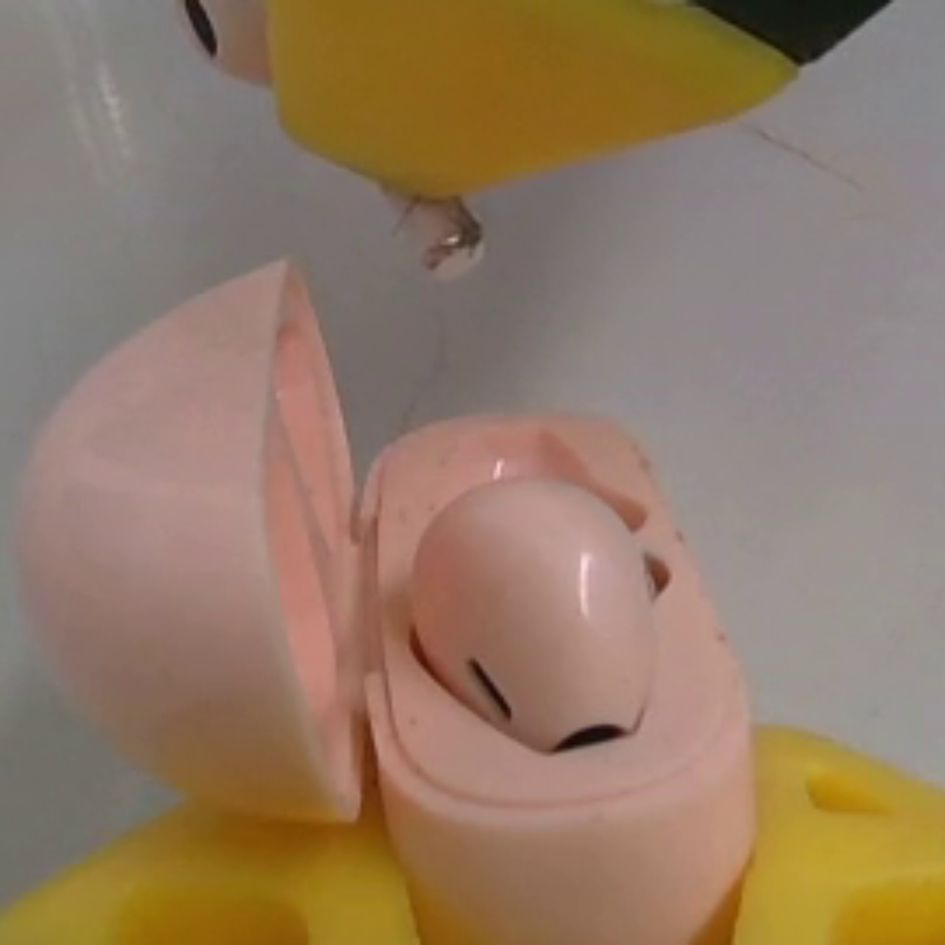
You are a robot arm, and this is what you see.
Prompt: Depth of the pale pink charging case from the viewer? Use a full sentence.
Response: The pale pink charging case lies at roughly 6.2 centimetres from the camera.

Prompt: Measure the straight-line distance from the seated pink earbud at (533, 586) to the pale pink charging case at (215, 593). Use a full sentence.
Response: Measured in 3D, the distance from the seated pink earbud at (533, 586) to the pale pink charging case at (215, 593) is 1.6 centimetres.

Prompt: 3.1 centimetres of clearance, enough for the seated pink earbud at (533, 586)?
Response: Yes.

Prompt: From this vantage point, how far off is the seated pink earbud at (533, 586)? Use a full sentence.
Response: Seen from the camera, the seated pink earbud at (533, 586) lies at a depth of 7.0 centimetres.

